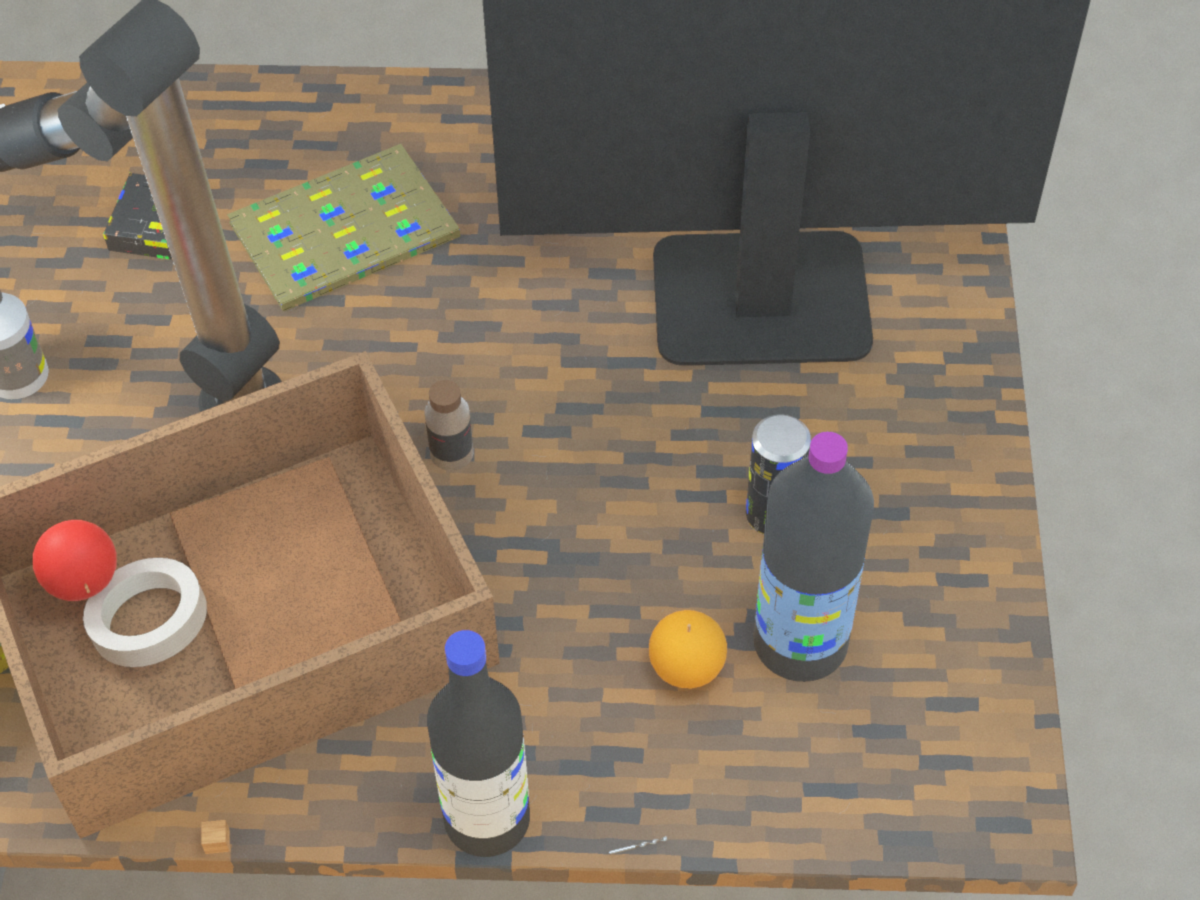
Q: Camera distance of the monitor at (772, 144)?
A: Around 1.87 m.
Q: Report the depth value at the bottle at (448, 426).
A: About 1.93 m.
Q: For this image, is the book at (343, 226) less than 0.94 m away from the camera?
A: no
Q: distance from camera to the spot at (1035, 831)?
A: I'd estimate 1.77 m.
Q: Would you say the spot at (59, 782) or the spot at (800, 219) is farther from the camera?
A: The more distant is the spot at (800, 219).
